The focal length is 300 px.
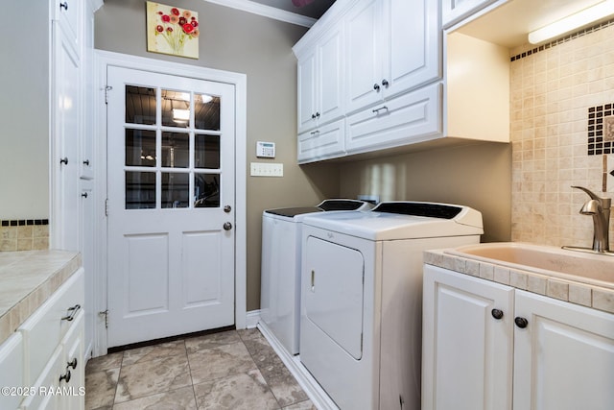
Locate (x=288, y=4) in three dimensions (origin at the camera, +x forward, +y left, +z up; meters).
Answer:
(2.51, 0.15, 1.65)

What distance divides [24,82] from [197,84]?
125 centimetres

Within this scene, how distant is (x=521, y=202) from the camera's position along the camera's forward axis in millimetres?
1432

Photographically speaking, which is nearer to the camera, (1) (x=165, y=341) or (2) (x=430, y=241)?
(2) (x=430, y=241)

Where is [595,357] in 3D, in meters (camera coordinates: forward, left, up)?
(0.73, -0.70, -0.37)

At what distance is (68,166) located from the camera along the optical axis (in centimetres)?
149

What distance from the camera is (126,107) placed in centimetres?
217

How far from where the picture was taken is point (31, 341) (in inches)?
26.9

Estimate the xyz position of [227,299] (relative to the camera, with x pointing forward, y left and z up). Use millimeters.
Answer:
(2473, 644, -765)

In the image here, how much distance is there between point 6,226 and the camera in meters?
1.21

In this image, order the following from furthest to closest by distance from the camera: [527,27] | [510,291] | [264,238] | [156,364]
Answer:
[264,238]
[156,364]
[527,27]
[510,291]

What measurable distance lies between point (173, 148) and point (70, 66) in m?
0.82

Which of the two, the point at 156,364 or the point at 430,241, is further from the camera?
the point at 156,364

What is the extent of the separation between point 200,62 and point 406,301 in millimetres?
2229

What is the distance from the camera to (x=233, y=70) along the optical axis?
247cm

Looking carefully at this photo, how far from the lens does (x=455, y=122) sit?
4.38 feet

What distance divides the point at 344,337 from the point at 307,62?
2.07m

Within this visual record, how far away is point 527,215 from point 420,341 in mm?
762

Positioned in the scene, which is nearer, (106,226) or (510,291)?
(510,291)

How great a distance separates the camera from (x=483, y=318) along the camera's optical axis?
3.23 feet

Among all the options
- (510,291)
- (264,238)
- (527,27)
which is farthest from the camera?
(264,238)

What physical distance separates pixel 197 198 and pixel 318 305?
52.1 inches

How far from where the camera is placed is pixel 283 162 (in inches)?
104
